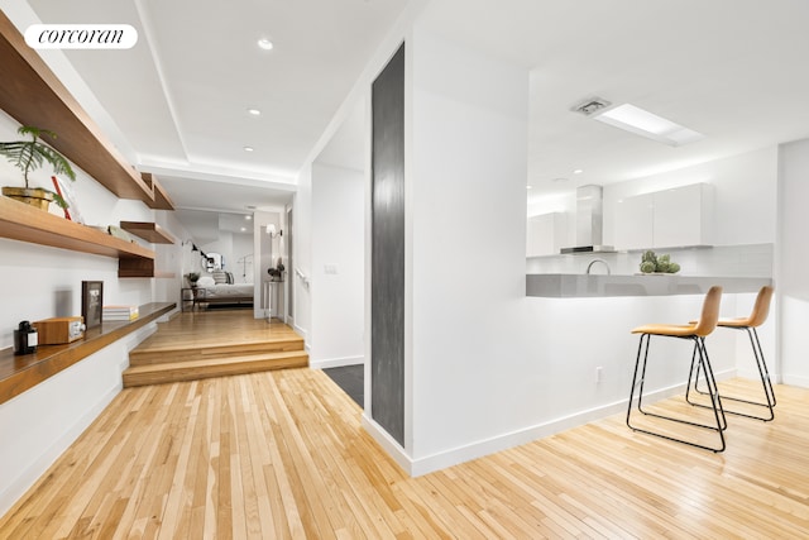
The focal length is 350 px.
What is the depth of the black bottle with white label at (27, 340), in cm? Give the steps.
Edges: (26, 320), (26, 354)
Actual span ≈ 16.7 cm
Apparent span = 354 - 320 = 34 px
Distance = focal length × actual span / apparent span = 350 × 16.7 / 34 = 171.9 cm
